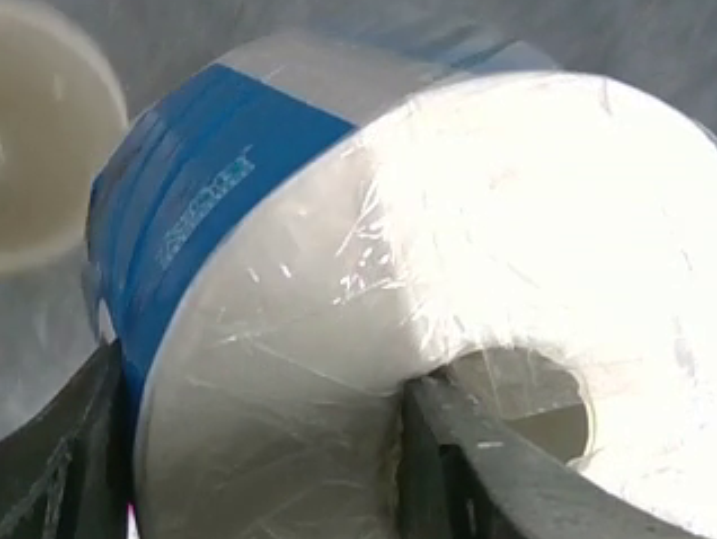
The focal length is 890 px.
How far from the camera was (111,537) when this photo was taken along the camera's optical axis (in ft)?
0.361

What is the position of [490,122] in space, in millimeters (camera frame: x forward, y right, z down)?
(118, 17, -19)

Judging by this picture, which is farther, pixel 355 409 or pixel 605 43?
pixel 605 43

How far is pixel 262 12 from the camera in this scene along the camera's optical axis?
0.426m

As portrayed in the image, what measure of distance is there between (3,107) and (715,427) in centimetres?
26.0

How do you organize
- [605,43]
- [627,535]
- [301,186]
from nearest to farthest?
[627,535] < [301,186] < [605,43]

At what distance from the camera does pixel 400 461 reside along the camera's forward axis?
132mm

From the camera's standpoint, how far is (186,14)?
15.83 inches

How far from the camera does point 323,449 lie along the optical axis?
0.125 metres

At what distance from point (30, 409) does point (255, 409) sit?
0.260 m

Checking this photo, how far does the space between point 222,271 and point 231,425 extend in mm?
22

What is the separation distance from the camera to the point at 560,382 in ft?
0.440

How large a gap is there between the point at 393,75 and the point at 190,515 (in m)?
0.067

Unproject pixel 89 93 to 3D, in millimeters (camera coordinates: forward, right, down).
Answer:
(276, -86, -56)

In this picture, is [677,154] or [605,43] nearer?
[677,154]

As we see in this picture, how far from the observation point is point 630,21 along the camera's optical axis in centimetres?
58.1

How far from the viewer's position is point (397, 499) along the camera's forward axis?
0.137 meters

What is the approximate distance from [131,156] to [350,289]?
0.186ft

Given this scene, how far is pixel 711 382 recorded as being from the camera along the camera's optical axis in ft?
0.470

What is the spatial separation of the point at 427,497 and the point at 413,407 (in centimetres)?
1.2

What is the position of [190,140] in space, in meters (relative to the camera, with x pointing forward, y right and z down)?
(0.137, -0.026, -0.020)

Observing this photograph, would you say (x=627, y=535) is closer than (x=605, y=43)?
Yes

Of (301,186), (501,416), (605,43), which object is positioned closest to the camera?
(301,186)
